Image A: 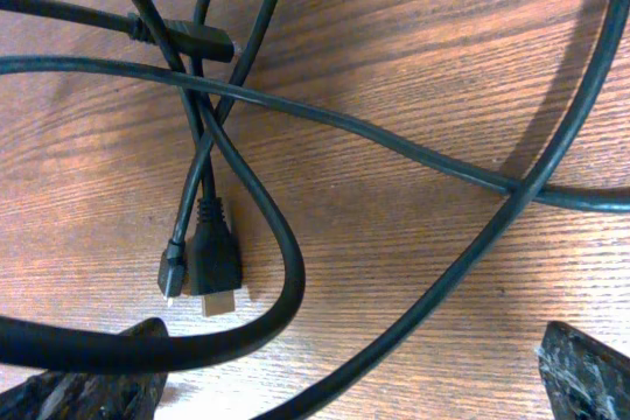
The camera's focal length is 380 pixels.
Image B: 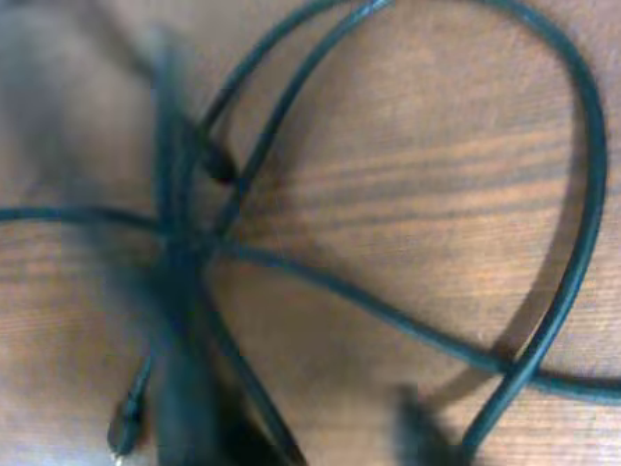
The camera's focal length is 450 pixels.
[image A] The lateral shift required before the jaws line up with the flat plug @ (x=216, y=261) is 0.06 metres to the left.
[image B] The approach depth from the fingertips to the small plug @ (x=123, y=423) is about 0.07 metres.
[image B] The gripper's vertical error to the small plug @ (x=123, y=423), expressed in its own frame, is 0.08 metres down.
